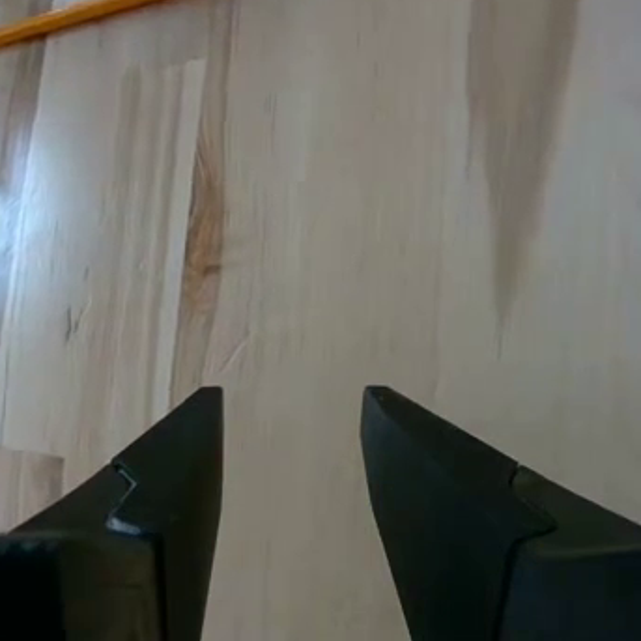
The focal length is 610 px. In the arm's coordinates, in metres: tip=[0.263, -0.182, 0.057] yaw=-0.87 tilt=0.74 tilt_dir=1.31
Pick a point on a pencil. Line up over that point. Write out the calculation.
Pencil: pixel (27, 27)
Where the gripper would land: (397, 431)
Error right in the image ≈ -0.151 m
Error up in the image ≈ 0.180 m
Image right, in the arm's axes = (cos(yaw), sin(yaw)) = (cos(-0.87), sin(-0.87)) = (0.645, -0.764)
Image up, in the arm's axes = (-sin(yaw), cos(yaw)) = (0.764, 0.645)
Move = error right * image right + error up * image up = -0.151 * (0.645, -0.764) + 0.180 * (0.764, 0.645) = (0.040, 0.231) m
New position = tip + move = (0.263, -0.182) + (0.040, 0.231) = (0.303, 0.049) m
Length of the move = sqrt(0.040^2 + 0.231^2) = 0.234 m
Already lined up (within 0.02 m)? 0.234 >= 0.02, so no
